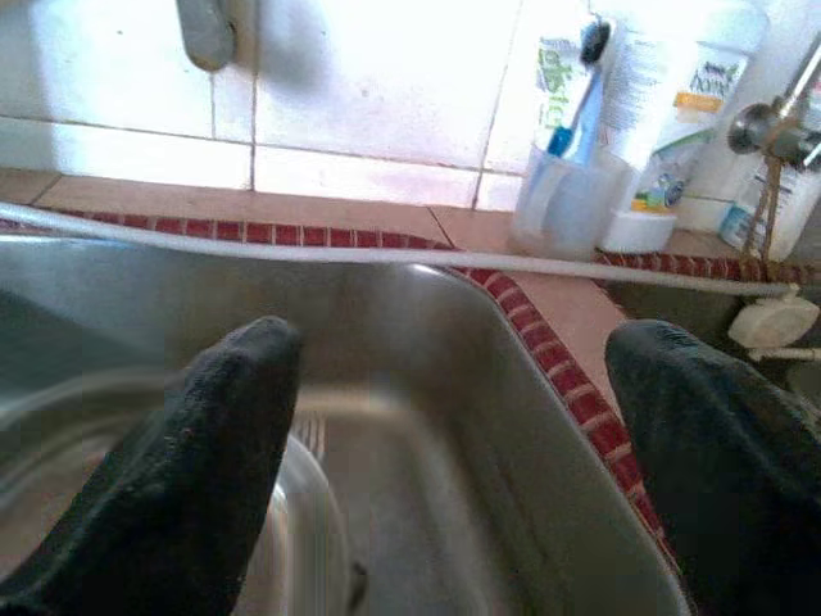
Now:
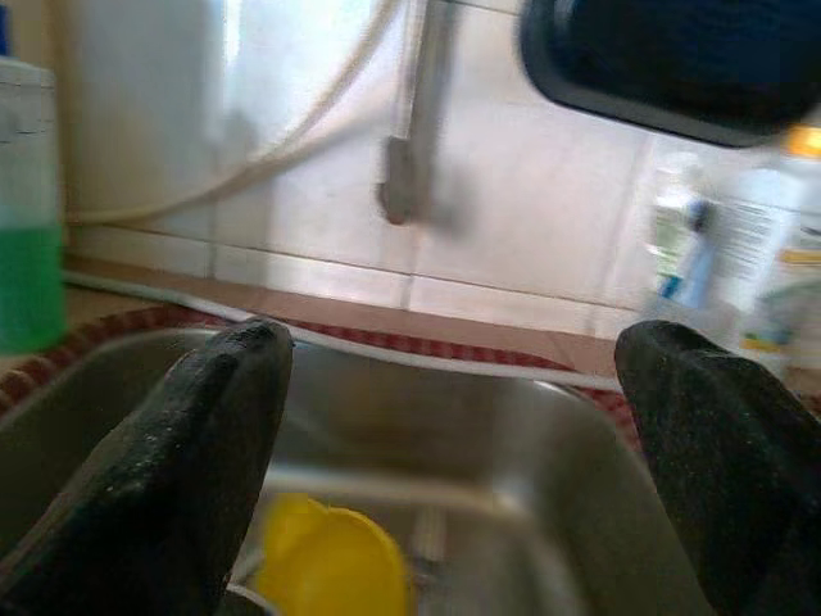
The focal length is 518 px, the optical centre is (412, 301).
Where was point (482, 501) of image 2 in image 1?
[362, 401]
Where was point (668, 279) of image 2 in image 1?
[555, 131]
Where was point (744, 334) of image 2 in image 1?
[635, 194]
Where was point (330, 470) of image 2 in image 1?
hidden
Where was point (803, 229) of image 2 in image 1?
[702, 65]
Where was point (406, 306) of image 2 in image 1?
[249, 185]
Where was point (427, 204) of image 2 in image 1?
[260, 49]
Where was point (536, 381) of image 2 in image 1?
[412, 265]
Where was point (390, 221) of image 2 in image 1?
[200, 65]
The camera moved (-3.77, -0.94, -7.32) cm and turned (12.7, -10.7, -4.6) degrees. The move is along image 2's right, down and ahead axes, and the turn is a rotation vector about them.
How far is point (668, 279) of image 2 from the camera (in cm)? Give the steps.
Same point in image 1: (555, 131)
Lens distortion: small
Without the rotation = (555, 131) rotated by (-12.7, 10.7, 4.6) degrees = (666, 260)
Shift in y = 260 - 279 = -19 px
Pixels from centre = 260 - 301 = -41 px
Depth = (focal length * move down - pixels from centre * move ahead) / shift = (518 * (-0.94) - (-41) * (-7.32)) / (-19) = (-486.92 - 300.12) / (-19) = -787.04 / (-19) = 41.4 cm
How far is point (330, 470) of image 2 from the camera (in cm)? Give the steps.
Same point in image 1: hidden, so can't triangulate
Estimated depth ≈ 45.2 cm
